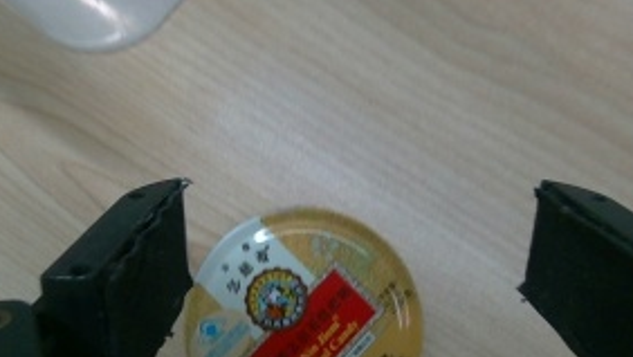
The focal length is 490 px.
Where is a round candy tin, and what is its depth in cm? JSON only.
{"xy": [304, 317], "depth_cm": 14.0}
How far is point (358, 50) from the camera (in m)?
0.18
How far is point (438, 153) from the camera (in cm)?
17.6
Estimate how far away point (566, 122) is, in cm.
18.3
